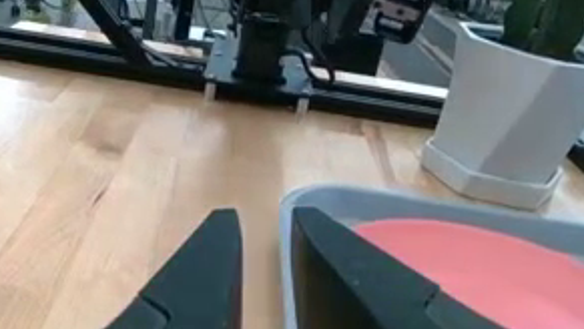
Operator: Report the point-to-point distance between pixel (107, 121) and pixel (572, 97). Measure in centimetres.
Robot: 42.9 cm.
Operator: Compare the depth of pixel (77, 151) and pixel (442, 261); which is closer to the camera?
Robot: Pixel (442, 261).
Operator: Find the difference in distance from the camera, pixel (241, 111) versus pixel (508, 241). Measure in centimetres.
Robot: 21.6 cm.
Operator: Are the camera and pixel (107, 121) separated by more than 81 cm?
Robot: No.
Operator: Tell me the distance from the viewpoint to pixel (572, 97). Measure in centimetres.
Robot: 59.2 cm.
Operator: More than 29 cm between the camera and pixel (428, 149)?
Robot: Yes.
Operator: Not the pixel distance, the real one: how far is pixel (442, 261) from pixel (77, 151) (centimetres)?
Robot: 31.6 cm.
